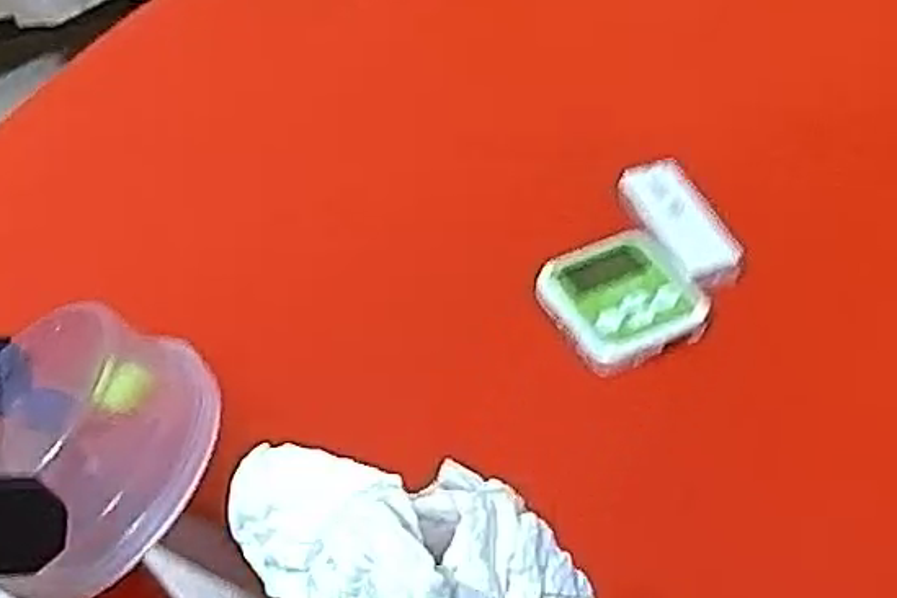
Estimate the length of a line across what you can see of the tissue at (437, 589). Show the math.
True span ≈ 4.5 cm
Edges: (268, 592), (590, 588)
Apparent span = √((590 - 268)² + (592 - 588)²) = 322 px
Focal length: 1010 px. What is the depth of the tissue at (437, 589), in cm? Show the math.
Depth = focal length × true span / apparent span = 1010 × 4.5 / 322 = 14.1 cm
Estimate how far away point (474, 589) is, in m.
0.127
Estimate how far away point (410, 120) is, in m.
0.402
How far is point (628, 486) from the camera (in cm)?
26.1
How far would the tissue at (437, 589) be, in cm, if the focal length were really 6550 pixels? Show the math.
Depth = focal length × true span / apparent span = 6550 × 4.5 / 322 = 91.5 cm
